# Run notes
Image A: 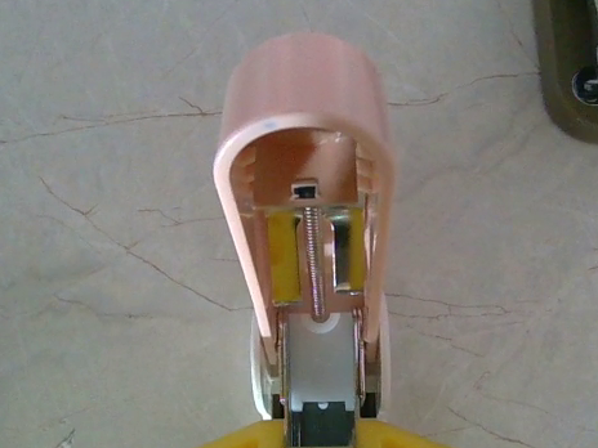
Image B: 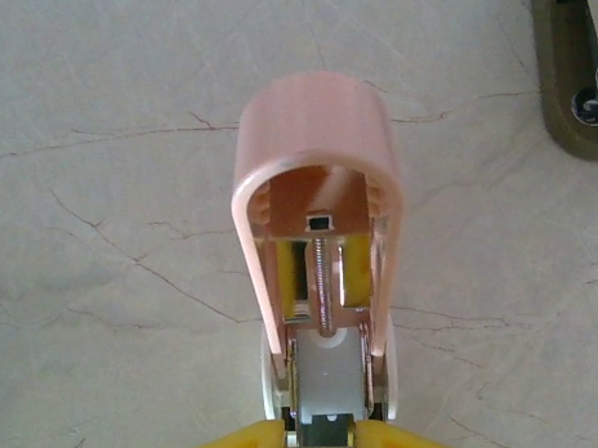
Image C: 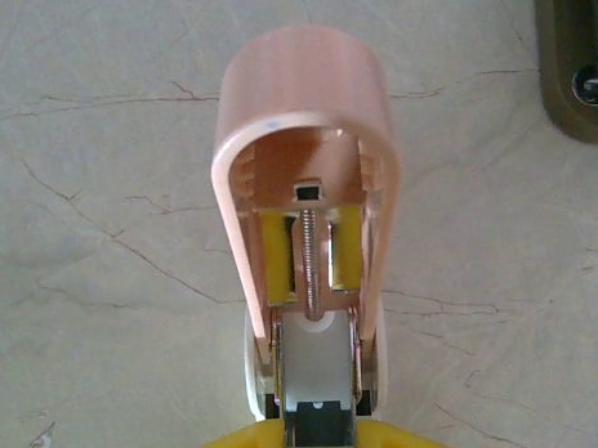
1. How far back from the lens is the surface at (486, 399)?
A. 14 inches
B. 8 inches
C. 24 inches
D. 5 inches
D
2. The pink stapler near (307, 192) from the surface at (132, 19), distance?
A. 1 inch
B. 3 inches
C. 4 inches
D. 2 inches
C
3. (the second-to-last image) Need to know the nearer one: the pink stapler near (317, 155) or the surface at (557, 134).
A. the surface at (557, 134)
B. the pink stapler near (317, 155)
B
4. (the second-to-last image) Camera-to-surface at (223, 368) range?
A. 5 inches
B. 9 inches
A
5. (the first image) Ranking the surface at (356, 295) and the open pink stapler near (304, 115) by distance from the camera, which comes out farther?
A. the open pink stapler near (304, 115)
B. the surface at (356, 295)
B
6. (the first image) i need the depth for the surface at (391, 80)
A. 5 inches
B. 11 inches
A
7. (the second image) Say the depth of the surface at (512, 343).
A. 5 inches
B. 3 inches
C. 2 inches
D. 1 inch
A
